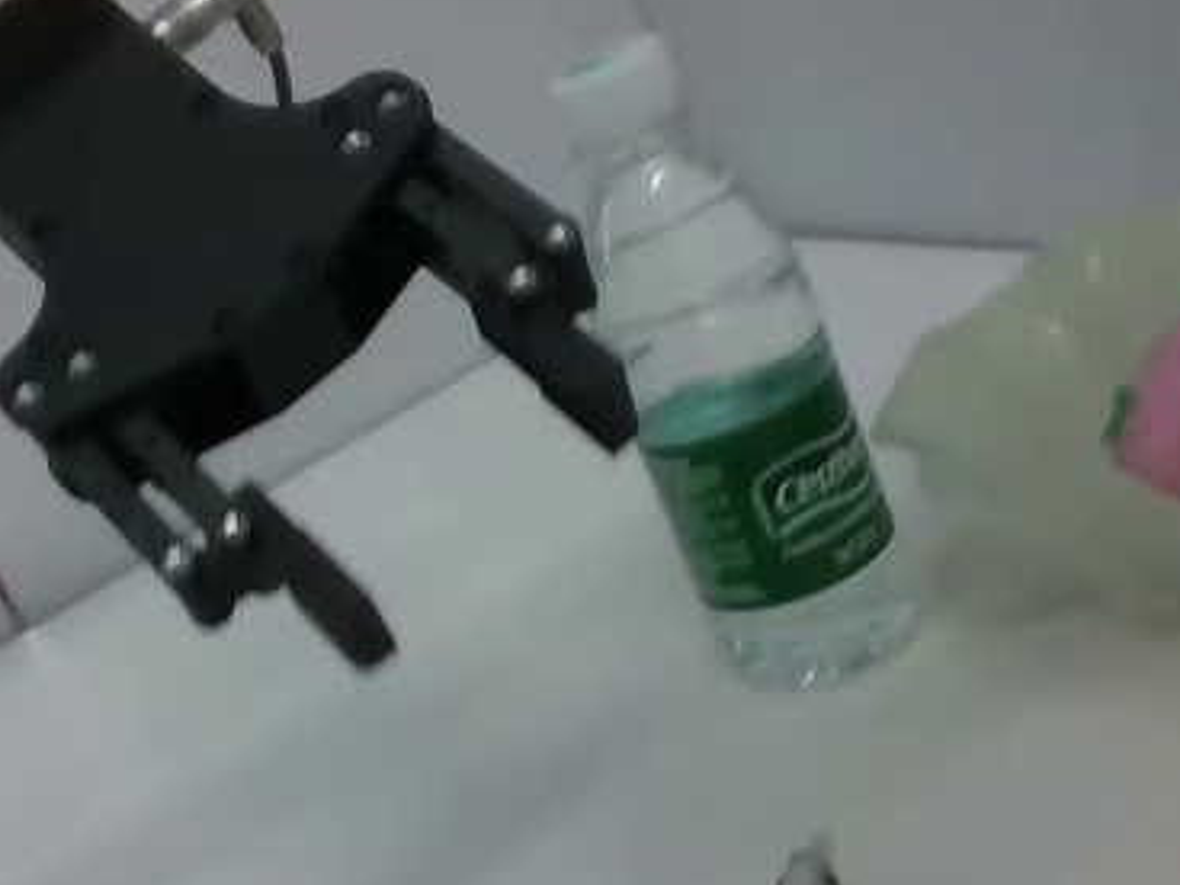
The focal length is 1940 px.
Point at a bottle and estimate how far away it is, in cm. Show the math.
Location: (742, 412)
Opposite edges: (607, 53), (840, 678)
Span in the image = sqrt((840 - 607)^2 + (678 - 53)^2) = 667 px
Physical span ≈ 18.2 cm
Distance from the camera = focal length * physical span / span in the image = 1940 * 18.2 / 667 = 52.9 cm
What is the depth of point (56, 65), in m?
0.391
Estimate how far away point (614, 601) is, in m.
0.658
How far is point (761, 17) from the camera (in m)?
0.864
